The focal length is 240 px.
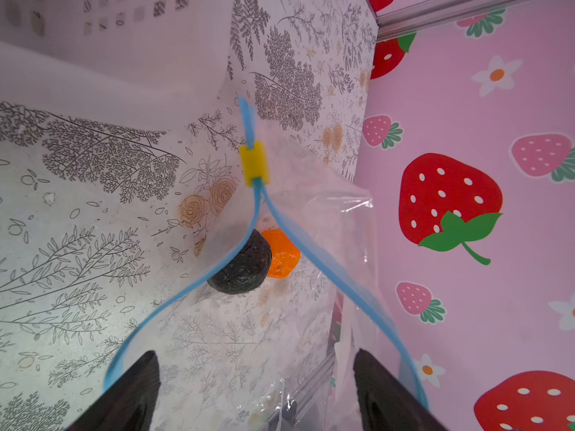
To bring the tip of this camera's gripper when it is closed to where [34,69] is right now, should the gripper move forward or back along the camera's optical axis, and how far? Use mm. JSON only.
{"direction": "back", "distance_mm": 32}

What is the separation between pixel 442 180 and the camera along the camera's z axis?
1.751ft

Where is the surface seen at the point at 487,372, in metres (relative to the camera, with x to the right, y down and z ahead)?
(0.373, 0.278, 0.494)

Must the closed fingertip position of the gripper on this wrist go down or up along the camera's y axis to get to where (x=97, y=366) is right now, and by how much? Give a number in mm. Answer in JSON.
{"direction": "down", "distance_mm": 58}

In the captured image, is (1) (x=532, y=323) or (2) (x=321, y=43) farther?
(1) (x=532, y=323)

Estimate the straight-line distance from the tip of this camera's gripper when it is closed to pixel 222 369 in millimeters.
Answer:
252

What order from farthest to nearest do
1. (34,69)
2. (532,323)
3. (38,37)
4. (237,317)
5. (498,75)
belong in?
(498,75) > (532,323) > (237,317) > (38,37) > (34,69)

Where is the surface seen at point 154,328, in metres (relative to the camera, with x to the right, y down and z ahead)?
(-0.125, 0.099, 0.208)

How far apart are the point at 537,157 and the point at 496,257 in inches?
6.65

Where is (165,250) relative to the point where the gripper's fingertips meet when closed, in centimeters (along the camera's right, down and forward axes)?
(-10.0, -2.5, 11.5)

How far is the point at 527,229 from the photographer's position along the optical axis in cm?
46.9

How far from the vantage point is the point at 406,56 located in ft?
1.880

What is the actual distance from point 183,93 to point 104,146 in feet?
0.348

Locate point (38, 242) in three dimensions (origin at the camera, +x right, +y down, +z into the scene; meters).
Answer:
(-0.157, 0.016, 0.133)

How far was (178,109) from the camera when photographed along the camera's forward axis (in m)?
0.095

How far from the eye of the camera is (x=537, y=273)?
1.516 ft

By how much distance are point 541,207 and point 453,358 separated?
11.99 inches

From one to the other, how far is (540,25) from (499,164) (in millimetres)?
210

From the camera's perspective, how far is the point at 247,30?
25.0cm

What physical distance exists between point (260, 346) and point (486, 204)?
0.476m

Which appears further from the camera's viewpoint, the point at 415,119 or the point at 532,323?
the point at 415,119

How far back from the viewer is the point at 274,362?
0.401 metres

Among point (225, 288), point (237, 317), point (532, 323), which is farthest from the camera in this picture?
point (532, 323)

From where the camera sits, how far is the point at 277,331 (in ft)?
1.291

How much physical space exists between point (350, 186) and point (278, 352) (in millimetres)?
348

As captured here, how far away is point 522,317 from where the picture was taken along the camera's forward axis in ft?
1.543

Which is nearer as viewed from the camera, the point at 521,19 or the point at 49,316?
the point at 49,316
